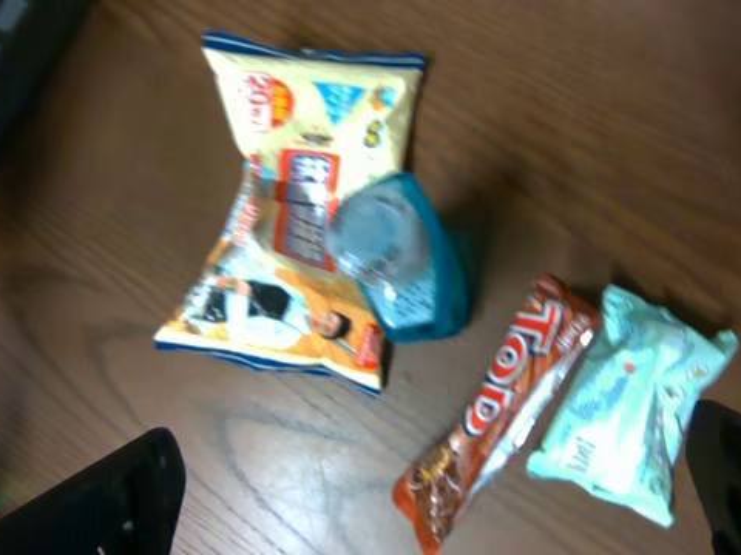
What's the sideways correction so the jaws line up with the teal packet @ [650, 364]?
right 0.126m
How far away from the viewer does the teal packet @ [650, 364] sit?
0.272m
